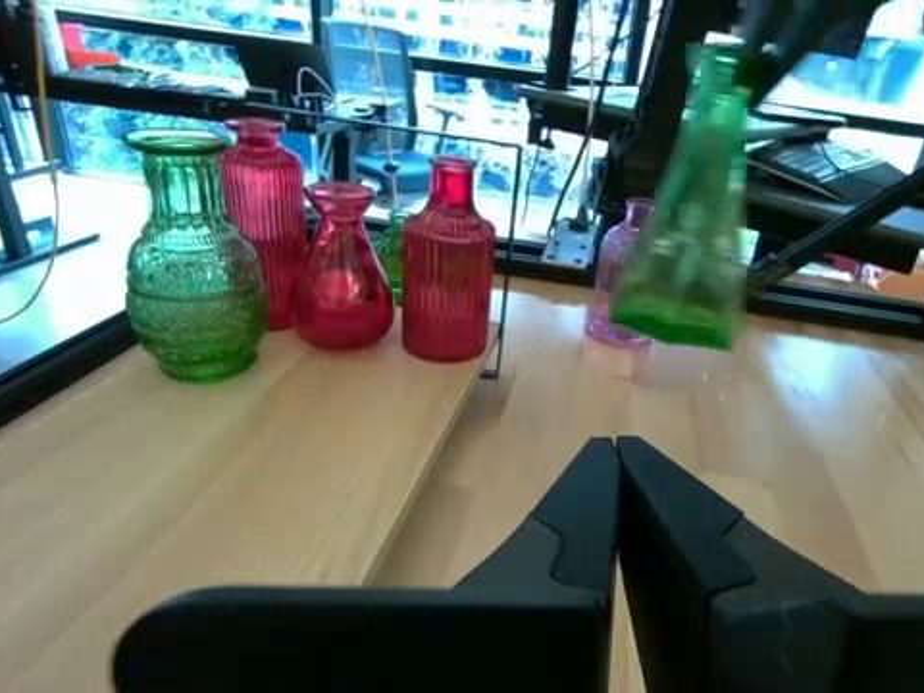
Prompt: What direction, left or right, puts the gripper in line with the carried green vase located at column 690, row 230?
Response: right

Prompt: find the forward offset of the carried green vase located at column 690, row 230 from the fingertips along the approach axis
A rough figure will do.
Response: 18 cm

